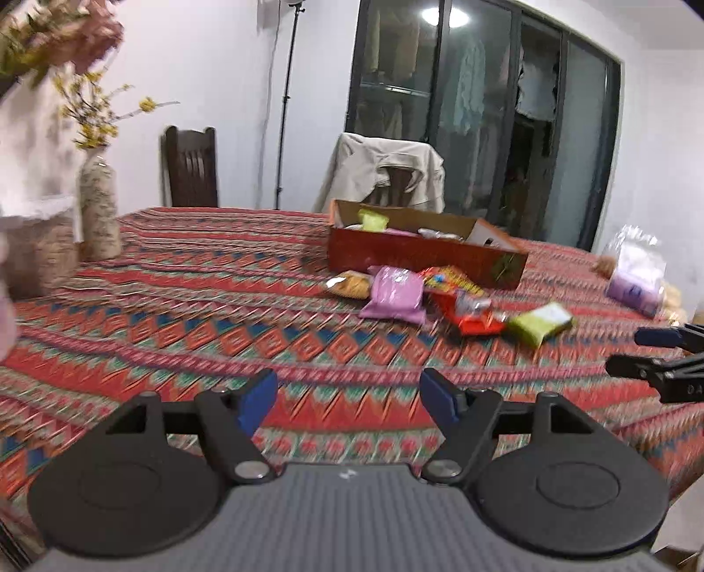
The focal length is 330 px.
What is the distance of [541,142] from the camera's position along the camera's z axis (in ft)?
8.12

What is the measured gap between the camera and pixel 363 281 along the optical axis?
427 millimetres

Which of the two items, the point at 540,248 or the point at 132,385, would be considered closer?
the point at 132,385

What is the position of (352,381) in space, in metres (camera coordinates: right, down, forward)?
(0.002, 0.076, 0.280)

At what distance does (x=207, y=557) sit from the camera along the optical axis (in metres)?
0.03

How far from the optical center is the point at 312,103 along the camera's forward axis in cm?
174.7

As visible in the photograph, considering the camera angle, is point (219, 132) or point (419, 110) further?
point (419, 110)

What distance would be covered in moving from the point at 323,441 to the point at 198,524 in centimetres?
18.9

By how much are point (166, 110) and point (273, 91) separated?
1062 mm

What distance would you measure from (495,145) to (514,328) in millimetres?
2387

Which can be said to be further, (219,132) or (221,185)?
(221,185)

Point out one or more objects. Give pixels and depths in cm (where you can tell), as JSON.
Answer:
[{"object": "colourful packet", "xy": [453, 280], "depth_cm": 44.7}, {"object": "beige jacket", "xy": [383, 178], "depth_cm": 141.5}, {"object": "green packet", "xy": [540, 324], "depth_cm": 36.7}, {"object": "orange-red cardboard box", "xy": [423, 258], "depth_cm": 48.1}, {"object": "purple pack", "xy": [636, 277]}, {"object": "pink packet", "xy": [395, 296], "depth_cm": 39.0}]

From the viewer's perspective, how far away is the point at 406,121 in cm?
206.0

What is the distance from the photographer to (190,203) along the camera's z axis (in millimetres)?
981

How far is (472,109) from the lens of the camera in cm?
226.7

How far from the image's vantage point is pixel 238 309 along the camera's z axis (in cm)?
36.1

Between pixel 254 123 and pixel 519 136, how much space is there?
2424mm

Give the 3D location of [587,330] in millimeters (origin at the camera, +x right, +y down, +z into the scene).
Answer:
(368, 57, 409)
